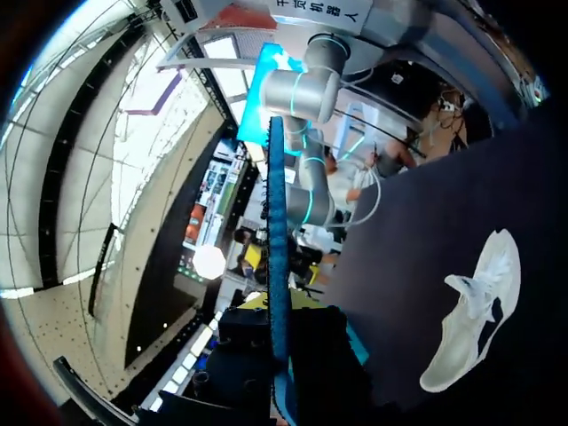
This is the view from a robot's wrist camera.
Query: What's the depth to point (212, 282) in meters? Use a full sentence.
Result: As far as I can tell, point (212, 282) is 6.7 m from the camera.
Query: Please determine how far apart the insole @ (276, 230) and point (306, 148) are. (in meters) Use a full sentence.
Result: Going straight from the insole @ (276, 230) to point (306, 148) covers 0.7 m.
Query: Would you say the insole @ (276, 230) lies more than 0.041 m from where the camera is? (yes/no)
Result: yes
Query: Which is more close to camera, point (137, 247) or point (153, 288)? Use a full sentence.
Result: Between point (153, 288) and point (137, 247), the nearer to the camera turns out to be point (137, 247).
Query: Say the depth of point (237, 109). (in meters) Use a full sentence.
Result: Point (237, 109) sits 4.0 m from the camera.
